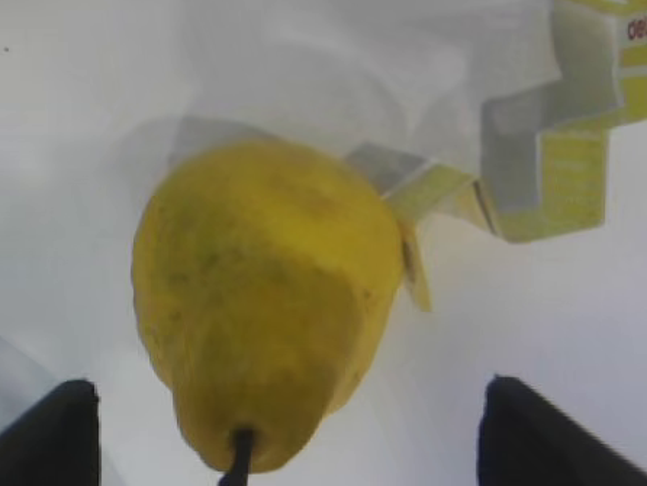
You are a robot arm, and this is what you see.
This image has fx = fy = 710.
the spot at <360, 21> depth estimate - 7.8 inches.
the spot at <421, 118> depth (from camera) - 8.1 inches.
Euclidean the spot at <360, 21>–the spot at <219, 195> - 3.0 inches.
point-to-point distance the spot at <421, 118>–the spot at <538, 451> - 4.9 inches.
the spot at <0, 202> depth estimate - 7.7 inches.
the spot at <599, 363> depth - 8.7 inches.
depth at the spot at <538, 451> - 3.9 inches.
